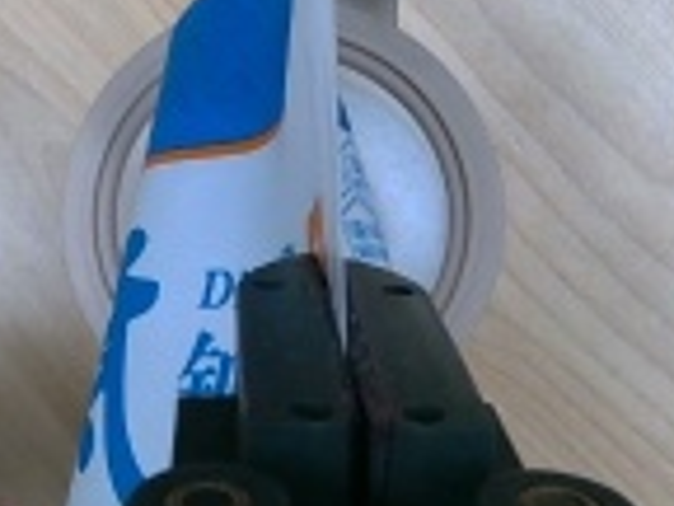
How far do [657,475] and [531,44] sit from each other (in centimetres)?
11.8

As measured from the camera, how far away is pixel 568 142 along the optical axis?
27.4 cm

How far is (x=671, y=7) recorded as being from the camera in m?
0.274

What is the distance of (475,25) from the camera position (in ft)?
0.898

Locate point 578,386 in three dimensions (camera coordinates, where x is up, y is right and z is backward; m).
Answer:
(-0.036, 0.063, -0.274)

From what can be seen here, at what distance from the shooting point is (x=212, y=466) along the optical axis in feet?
0.252

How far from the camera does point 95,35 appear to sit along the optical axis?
0.272 meters

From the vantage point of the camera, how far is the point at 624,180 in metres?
0.274

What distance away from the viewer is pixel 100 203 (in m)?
0.181

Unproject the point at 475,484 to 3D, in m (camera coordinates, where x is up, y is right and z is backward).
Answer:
(-0.018, 0.011, -0.080)

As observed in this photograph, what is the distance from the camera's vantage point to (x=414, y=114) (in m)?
0.183

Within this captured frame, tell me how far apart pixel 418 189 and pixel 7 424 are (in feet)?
0.488

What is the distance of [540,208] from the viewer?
0.899 ft

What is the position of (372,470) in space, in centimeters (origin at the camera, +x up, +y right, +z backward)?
(-1.8, 0.3, -8.2)
